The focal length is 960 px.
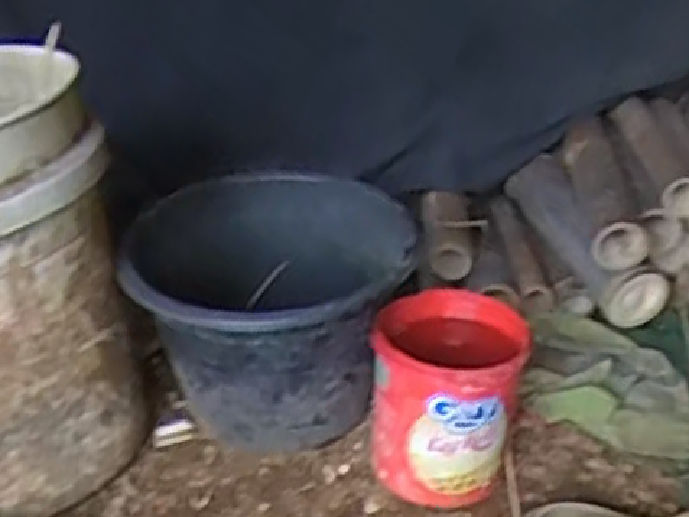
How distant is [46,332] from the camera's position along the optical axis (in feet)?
2.671

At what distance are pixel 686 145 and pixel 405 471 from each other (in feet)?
1.920

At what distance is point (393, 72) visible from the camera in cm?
126.5

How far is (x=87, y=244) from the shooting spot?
831 millimetres

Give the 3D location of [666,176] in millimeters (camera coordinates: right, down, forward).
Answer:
(383, -97, 1124)

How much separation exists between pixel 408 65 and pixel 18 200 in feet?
2.095

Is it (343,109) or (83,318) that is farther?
(343,109)

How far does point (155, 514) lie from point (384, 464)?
0.217 metres

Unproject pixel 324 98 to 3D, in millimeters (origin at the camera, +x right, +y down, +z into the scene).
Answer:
(-28, -220, 1321)

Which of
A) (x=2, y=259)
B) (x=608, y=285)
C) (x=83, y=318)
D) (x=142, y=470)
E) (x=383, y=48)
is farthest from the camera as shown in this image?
(x=383, y=48)

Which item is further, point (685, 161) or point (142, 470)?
point (685, 161)

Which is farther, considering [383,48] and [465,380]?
[383,48]

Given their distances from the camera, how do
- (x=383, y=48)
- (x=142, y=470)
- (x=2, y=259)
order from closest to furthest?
(x=2, y=259) < (x=142, y=470) < (x=383, y=48)

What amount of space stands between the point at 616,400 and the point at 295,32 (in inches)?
24.74

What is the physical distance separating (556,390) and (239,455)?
1.109 ft

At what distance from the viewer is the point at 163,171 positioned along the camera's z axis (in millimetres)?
1487

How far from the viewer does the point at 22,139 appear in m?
0.759

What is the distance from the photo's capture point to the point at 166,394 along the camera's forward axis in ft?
3.387

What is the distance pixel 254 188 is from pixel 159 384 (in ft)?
0.784

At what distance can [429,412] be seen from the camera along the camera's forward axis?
0.835m

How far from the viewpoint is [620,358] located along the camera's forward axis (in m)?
1.029

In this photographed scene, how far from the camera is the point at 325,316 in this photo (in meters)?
0.839

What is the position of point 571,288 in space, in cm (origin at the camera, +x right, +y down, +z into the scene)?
(26.8, 3.5, 112.2)
